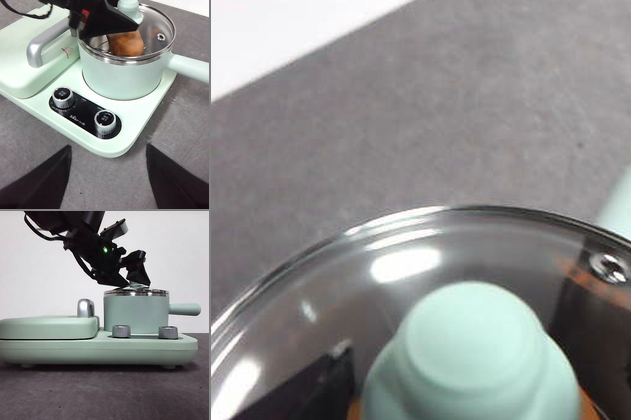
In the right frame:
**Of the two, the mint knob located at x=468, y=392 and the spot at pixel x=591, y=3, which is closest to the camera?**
the mint knob located at x=468, y=392

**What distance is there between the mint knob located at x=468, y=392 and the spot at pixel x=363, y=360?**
3.1 inches

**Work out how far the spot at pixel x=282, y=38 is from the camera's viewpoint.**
21.2 inches

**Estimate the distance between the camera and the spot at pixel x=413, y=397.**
4.2 inches

